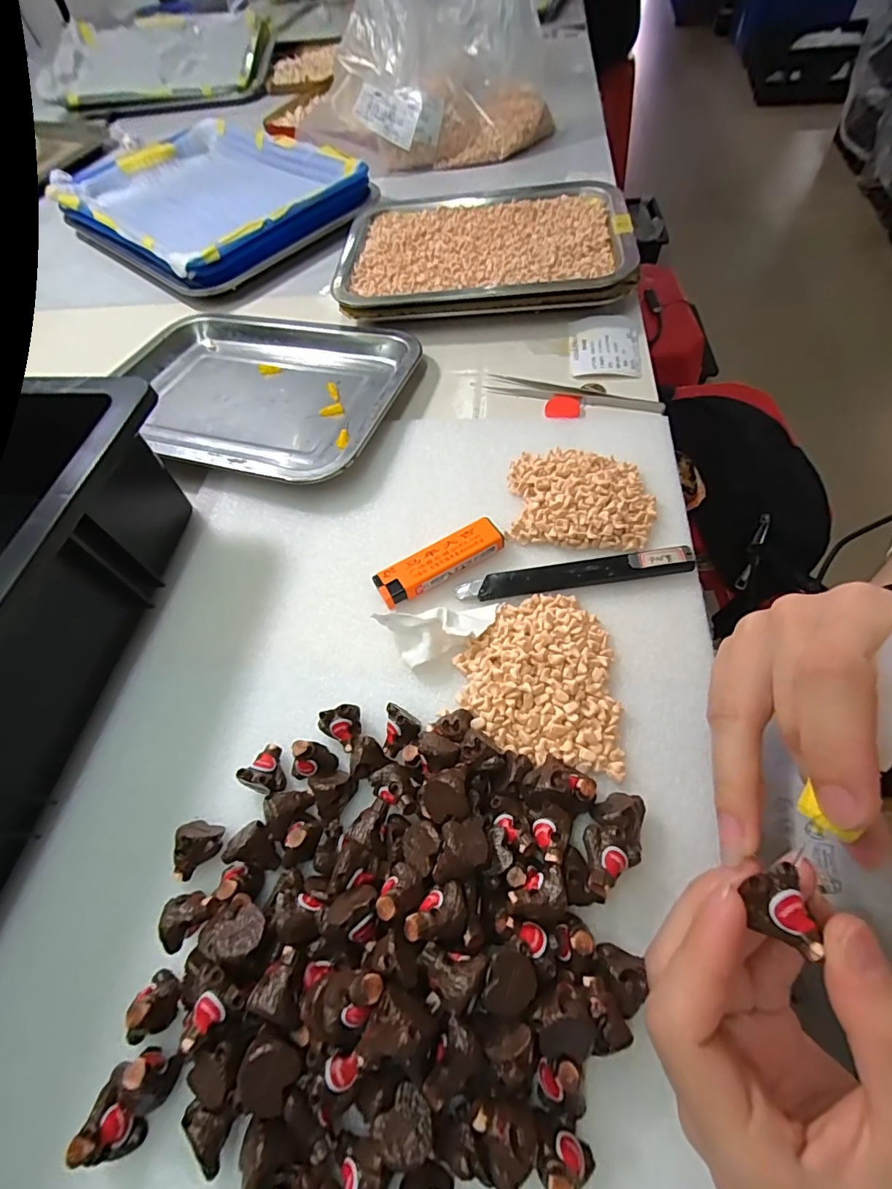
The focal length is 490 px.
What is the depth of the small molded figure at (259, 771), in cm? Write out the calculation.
Opposite edges: (267, 745), (266, 797)
True size parallel to the image plane ≈ 2.5 cm
Size in pixels = sqrt((267 - 266)^2 + (797 - 745)^2) = 52 px
Depth = focal length * true size / size in pixels = 490 * 2.5 / 52 = 23.6 cm
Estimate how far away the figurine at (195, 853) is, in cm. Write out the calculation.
Opposite edges: (188, 822), (188, 880)
True size parallel to the image plane ≈ 2.7 cm
Size in pixels = 880 - 822 = 58 px
Depth = focal length * true size / size in pixels = 490 * 2.7 / 58 = 22.8 cm
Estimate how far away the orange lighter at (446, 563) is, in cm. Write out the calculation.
Opposite edges: (379, 594), (499, 531)
True size parallel to the image plane ≈ 8.2 cm
Size in pixels = sqrt((499 - 379)^2 + (594 - 531)^2) = 136 px
Depth = focal length * true size / size in pixels = 490 * 8.2 / 136 = 29.5 cm
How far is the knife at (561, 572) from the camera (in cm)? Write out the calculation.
Opposite edges: (457, 594), (695, 556)
True size parallel to the image plane ≈ 13.8 cm
Size in pixels = sqrt((695 - 457)^2 + (594 - 556)^2) = 241 px
Depth = focal length * true size / size in pixels = 490 * 13.8 / 241 = 28.1 cm
